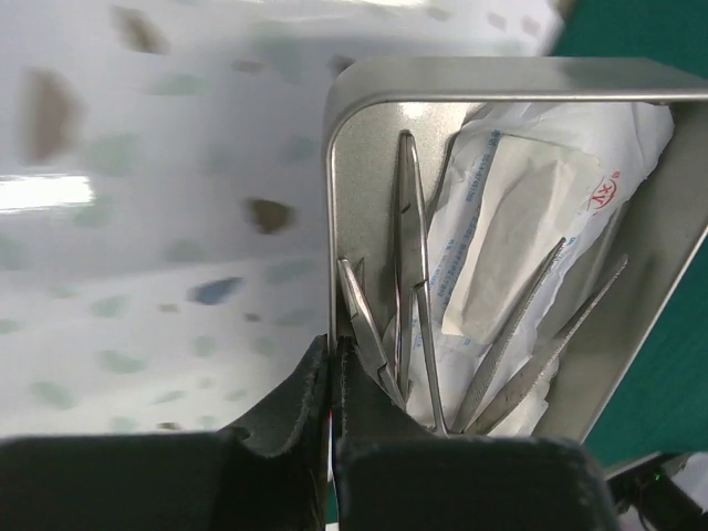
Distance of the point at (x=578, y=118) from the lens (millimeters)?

116 millimeters

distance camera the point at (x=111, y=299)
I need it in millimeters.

154 millimeters

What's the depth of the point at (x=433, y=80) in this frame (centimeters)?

9.6 centimeters

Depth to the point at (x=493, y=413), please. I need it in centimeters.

16.5 centimeters

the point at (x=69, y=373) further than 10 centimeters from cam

yep

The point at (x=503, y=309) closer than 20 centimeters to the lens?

yep

